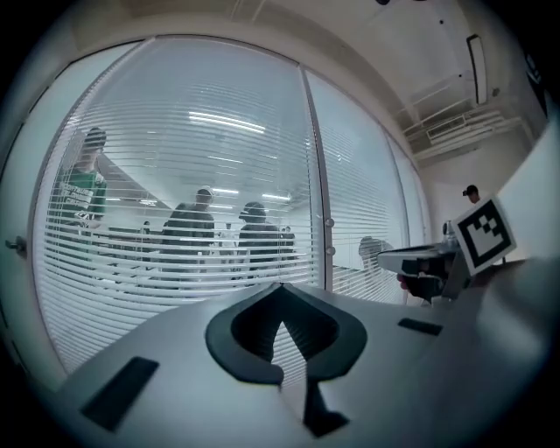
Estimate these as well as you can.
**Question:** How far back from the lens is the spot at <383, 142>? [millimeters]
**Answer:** 839 mm.

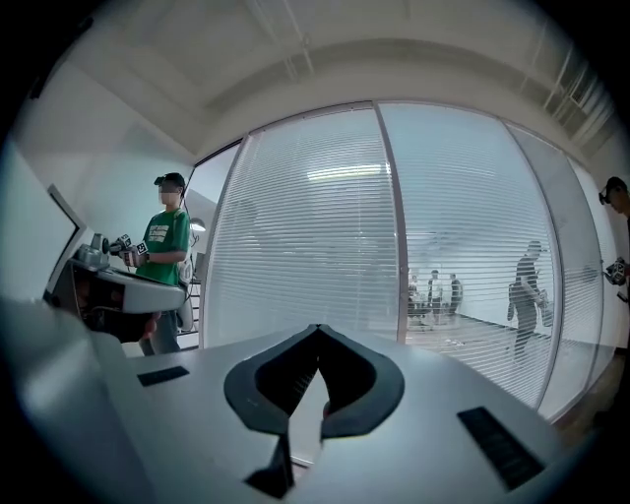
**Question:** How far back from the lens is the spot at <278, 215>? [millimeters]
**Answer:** 760 mm.

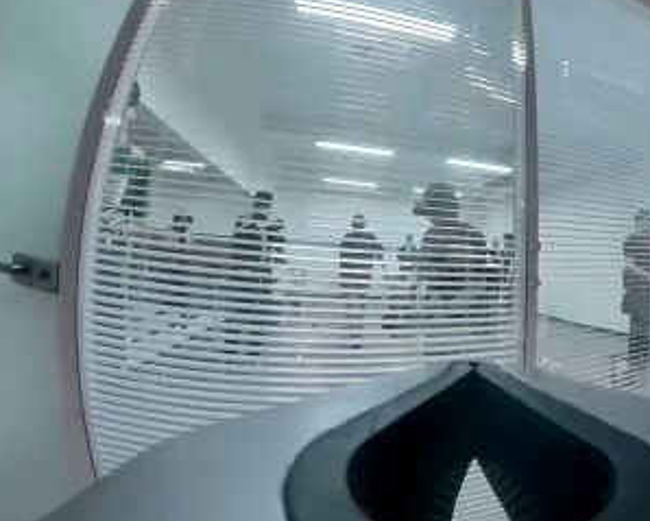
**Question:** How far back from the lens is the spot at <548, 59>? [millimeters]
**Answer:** 673 mm.

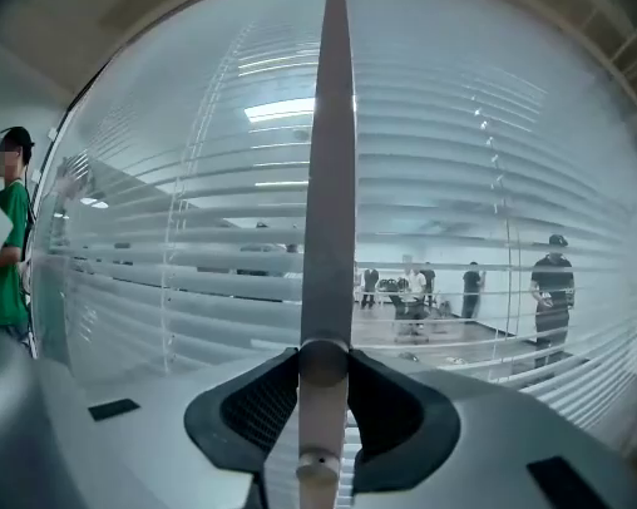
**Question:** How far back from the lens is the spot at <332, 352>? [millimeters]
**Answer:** 99 mm.

